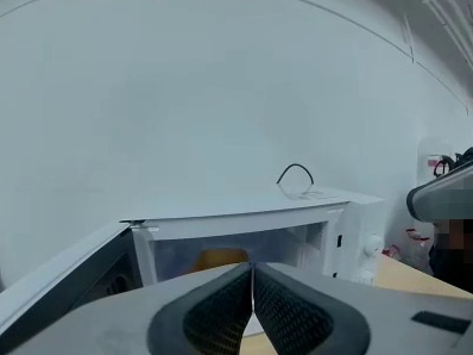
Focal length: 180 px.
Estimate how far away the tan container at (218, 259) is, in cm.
42.7
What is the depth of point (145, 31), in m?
0.61
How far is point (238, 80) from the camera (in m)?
0.76
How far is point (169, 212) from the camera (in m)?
0.21
